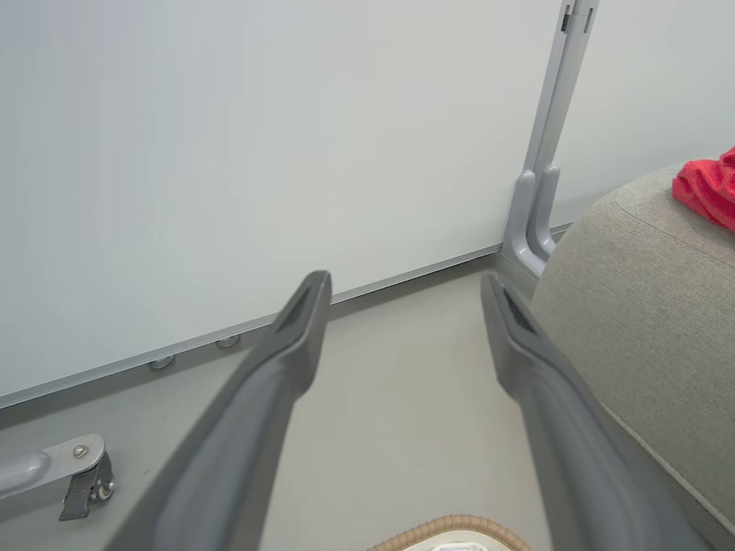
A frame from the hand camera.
- Tell me how far into the scene the seat at (x=709, y=366) sits, measured from the camera. I need it in inches.
- The distance from the camera to the seat at (x=709, y=366) is 12.0 inches.
- Which is nearer to the camera, would you say: the spot at pixel (x=223, y=213) or the upright post at (x=541, y=199)?
- In the comparison between the spot at pixel (x=223, y=213) and the upright post at (x=541, y=199), the closer to the camera is the spot at pixel (x=223, y=213).
- Which is the more faraway one, the spot at pixel (x=40, y=438) or the spot at pixel (x=649, y=272)?
- Of the spot at pixel (x=40, y=438) and the spot at pixel (x=649, y=272), the more remote from the camera is the spot at pixel (x=40, y=438).
- Which is further into the scene, the spot at pixel (x=56, y=297) or the spot at pixel (x=689, y=216)?
- In this photo, of the spot at pixel (x=56, y=297) and the spot at pixel (x=689, y=216), the more distant one is the spot at pixel (x=56, y=297).
- Estimate the camera's range to the spot at pixel (x=124, y=54). I need it in inches.
- The depth of the spot at pixel (x=124, y=54) is 13.7 inches.
- From the upright post at (x=541, y=199), how far is the seat at (x=709, y=366) (inches)?
- The upright post at (x=541, y=199) and the seat at (x=709, y=366) sit about 18.8 inches from each other.
